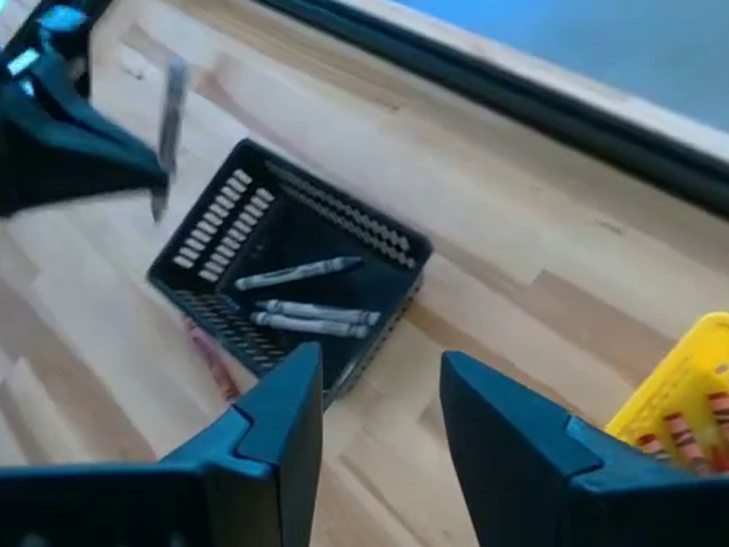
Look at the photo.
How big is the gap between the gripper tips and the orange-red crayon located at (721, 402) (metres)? Straight-line range from the fingertips to the orange-red crayon located at (721, 402): 0.210 m.
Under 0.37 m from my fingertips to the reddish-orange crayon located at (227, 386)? yes
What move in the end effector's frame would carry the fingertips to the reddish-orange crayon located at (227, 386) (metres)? The fingertips will meet the reddish-orange crayon located at (227, 386) after a gripper-frame move of 0.091 m left, 0.134 m down and 0.207 m forward.
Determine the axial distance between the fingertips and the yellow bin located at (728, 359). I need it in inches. The gripper's remaining advance to be level with the yellow bin located at (728, 359) is 4.0 in.
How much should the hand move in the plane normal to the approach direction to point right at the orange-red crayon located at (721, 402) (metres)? The alignment correction needed for the orange-red crayon located at (721, 402) in the end effector's frame is 0.162 m right and 0.080 m down.
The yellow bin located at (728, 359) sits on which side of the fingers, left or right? The lateral correction needed for the yellow bin located at (728, 359) is to the right.
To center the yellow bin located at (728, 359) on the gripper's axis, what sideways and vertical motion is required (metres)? The alignment correction needed for the yellow bin located at (728, 359) in the gripper's frame is 0.155 m right and 0.054 m down.
